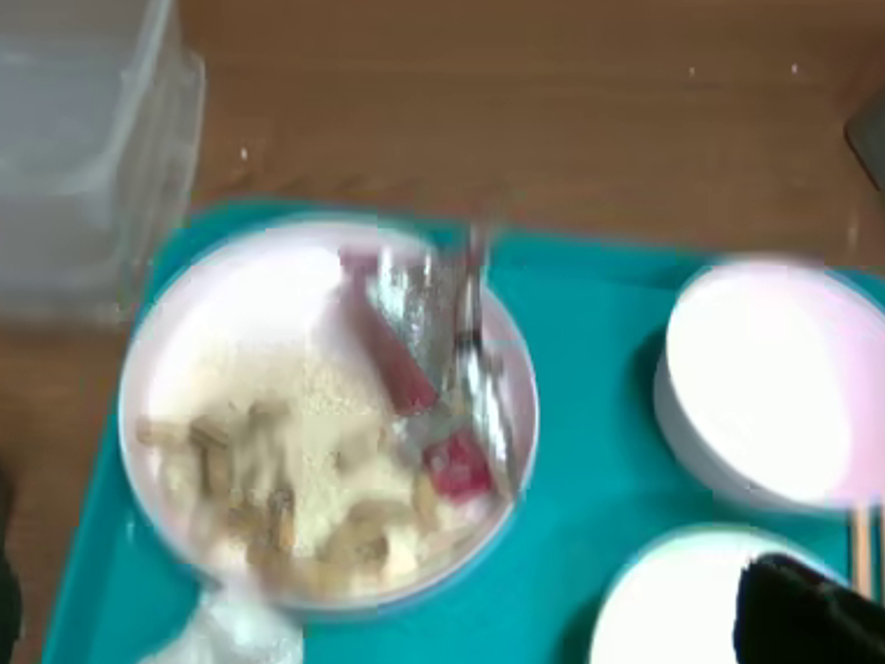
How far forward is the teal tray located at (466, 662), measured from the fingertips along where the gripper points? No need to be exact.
Approx. 14 cm
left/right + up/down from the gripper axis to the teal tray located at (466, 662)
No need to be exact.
Right: 4 cm, down: 19 cm
